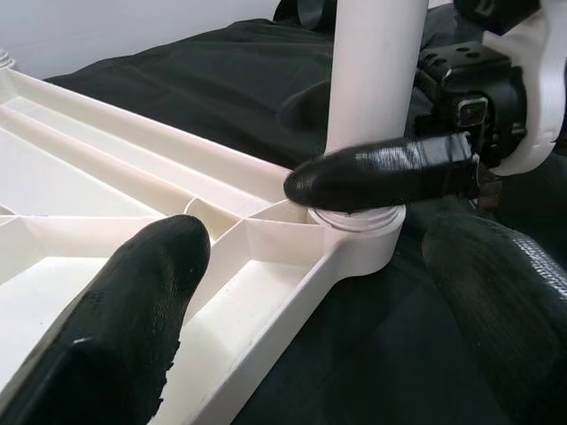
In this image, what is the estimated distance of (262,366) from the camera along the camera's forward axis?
0.154 m

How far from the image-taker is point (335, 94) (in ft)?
0.536

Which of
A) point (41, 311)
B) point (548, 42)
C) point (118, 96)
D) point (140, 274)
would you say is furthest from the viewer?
point (118, 96)

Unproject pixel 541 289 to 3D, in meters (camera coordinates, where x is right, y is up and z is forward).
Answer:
(0.044, -0.013, 0.062)

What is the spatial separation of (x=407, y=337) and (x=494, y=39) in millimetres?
143

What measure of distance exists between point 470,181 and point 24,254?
9.10 inches

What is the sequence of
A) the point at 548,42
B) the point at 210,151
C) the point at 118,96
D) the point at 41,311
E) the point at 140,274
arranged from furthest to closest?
the point at 118,96, the point at 210,151, the point at 41,311, the point at 548,42, the point at 140,274

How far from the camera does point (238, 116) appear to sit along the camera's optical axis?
35.7 centimetres

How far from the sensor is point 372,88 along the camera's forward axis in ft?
0.496

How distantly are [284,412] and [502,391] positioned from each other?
10.5 cm

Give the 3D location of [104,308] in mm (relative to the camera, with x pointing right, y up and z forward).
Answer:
(-31, -16, 61)

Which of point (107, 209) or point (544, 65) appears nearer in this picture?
point (544, 65)

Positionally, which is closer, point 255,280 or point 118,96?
point 255,280

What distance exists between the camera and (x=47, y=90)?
0.332 metres

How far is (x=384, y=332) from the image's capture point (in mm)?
181

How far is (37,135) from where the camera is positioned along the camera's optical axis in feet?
0.995

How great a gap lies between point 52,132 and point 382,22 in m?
0.278

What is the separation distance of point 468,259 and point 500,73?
0.113 metres

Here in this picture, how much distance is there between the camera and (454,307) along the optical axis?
84 millimetres

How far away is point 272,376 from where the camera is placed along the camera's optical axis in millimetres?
163

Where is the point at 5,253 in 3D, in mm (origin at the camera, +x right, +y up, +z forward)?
(-153, -21, 193)

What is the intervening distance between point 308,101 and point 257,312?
12.1 centimetres

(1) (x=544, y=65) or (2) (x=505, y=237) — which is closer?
(2) (x=505, y=237)
